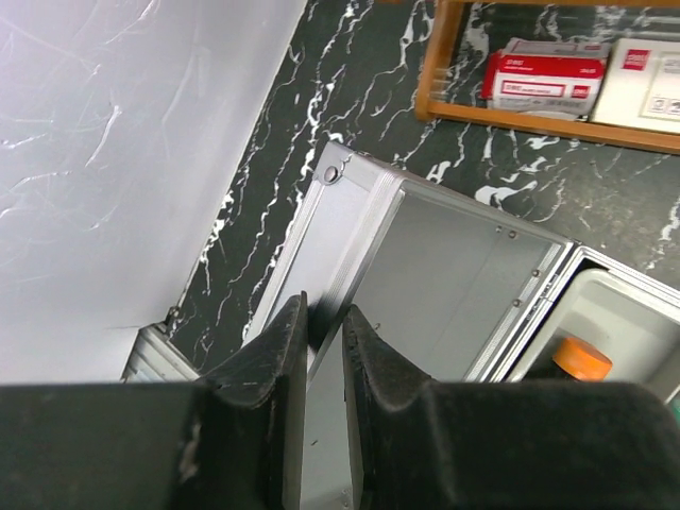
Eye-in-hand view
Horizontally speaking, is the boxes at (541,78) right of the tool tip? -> Yes
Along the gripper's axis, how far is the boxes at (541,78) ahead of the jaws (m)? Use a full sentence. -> For the fingertips to be even with the boxes at (541,78), the arm must advance 0.206 m.
